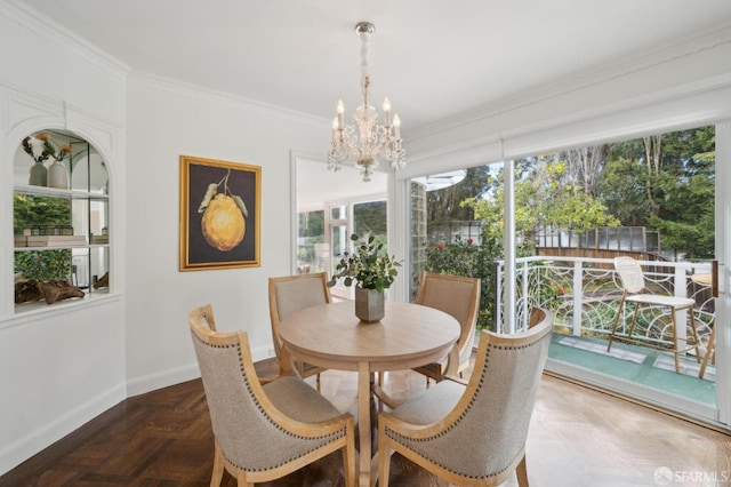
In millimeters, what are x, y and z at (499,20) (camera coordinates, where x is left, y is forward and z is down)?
(-798, 1956, -1327)

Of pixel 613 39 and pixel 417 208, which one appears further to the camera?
pixel 417 208

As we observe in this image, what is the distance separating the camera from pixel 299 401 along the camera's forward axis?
1.60 meters

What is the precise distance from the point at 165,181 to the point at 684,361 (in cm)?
465

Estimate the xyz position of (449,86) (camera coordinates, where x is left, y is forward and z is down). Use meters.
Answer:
(-0.73, 2.85, -1.36)

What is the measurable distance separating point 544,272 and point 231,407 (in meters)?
3.65

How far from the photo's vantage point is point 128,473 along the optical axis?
1.77 meters

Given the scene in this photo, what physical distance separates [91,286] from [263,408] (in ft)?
6.84

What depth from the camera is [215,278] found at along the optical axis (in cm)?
302

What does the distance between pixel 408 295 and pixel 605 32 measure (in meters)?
3.20

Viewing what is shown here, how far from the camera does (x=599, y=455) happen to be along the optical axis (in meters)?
1.92

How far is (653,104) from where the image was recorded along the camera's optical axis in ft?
7.50

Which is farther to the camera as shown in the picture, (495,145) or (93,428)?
(495,145)

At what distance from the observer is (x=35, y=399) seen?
1.96m

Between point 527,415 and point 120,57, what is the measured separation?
10.9 ft

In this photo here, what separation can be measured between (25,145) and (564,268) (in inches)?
182

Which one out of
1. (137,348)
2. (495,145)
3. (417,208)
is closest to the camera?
(137,348)

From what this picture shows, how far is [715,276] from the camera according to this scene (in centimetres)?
217

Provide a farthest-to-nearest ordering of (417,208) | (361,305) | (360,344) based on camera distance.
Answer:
(417,208), (361,305), (360,344)

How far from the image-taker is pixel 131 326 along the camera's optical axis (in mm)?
2613

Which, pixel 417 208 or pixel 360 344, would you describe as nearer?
pixel 360 344

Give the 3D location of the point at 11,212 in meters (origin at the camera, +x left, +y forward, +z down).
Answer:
(1.97, 1.83, -0.18)

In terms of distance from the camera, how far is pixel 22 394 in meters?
1.89
